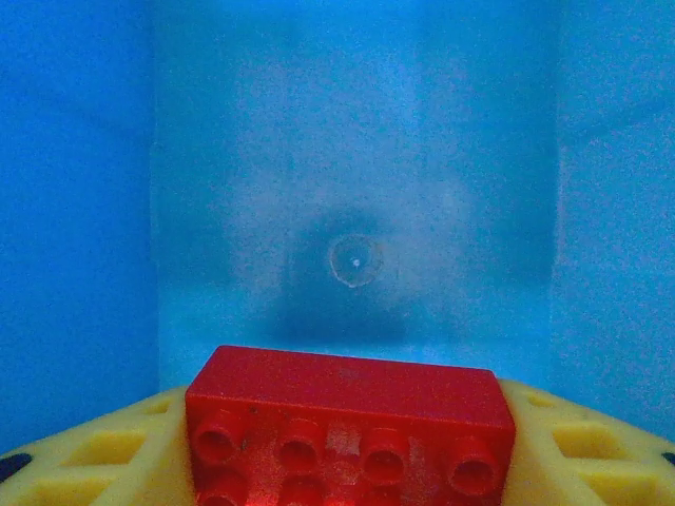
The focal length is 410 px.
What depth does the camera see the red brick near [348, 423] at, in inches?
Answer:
Approx. 2.8 in.
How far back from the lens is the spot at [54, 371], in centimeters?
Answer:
Approx. 8.6 cm.
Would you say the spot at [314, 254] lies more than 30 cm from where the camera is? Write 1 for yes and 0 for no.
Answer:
0
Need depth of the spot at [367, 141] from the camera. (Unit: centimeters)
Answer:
Approx. 12.9 cm.
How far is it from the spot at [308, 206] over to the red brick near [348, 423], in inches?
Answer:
Approx. 2.9 in.
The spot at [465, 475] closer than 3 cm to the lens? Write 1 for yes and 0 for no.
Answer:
0
